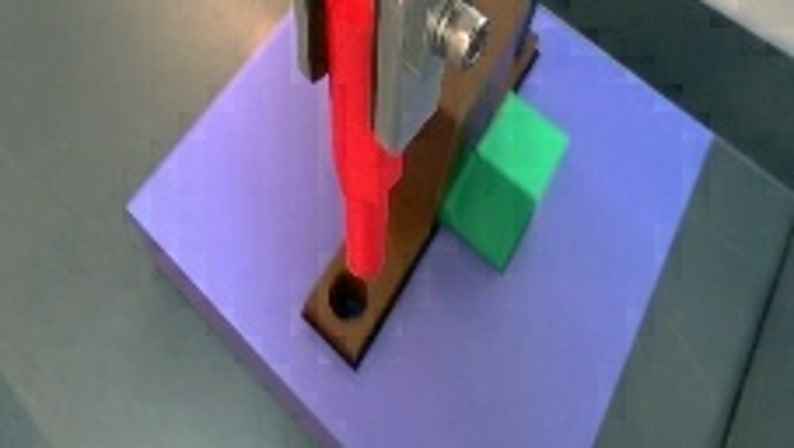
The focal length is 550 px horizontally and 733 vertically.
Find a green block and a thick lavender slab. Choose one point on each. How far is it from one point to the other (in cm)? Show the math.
Green block: pixel (498, 190), depth ~ 23.8 cm
Thick lavender slab: pixel (473, 414), depth ~ 24.6 cm
Gap across the image ~ 7.6 cm
Depth gap = 24.6 - 23.8 = 0.8 cm
Distance = sqrt(gap across the image**2 + depth gap**2) = sqrt(7.6**2 + 0.8**2) = 7.6 cm
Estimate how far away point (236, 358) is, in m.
0.307
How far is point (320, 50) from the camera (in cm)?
15.0
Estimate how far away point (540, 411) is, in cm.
24.7
